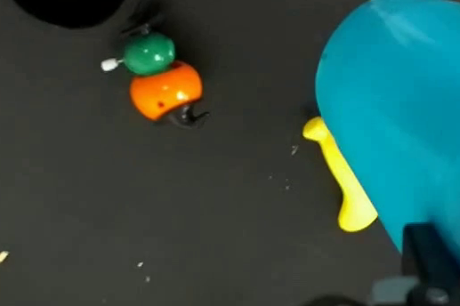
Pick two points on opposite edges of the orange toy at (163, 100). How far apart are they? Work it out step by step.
Physical size: about 4.2 cm
Edge pixels: (138, 110), (202, 87)
Size in the image = sqrt((202 - 138)^2 + (110 - 87)^2) = 68 px
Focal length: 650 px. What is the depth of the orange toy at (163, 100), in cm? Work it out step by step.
Distance from the camera = focal length * physical size / size in the image = 650 * 4.2 / 68 = 40.1 cm
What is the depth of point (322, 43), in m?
0.40
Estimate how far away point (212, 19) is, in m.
0.39
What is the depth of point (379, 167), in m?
0.19
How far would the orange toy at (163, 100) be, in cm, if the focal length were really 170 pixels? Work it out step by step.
Distance from the camera = focal length * physical size / size in the image = 170 * 4.2 / 68 = 10.5 cm
